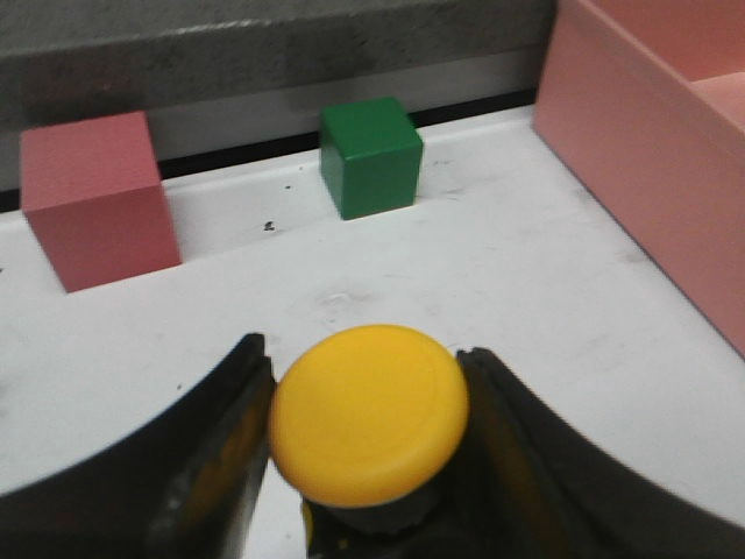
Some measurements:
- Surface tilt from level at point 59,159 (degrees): 1
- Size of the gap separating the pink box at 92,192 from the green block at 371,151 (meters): 0.091
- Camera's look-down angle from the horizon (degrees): 52
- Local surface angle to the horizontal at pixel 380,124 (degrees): 2
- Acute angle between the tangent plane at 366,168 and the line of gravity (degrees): 2
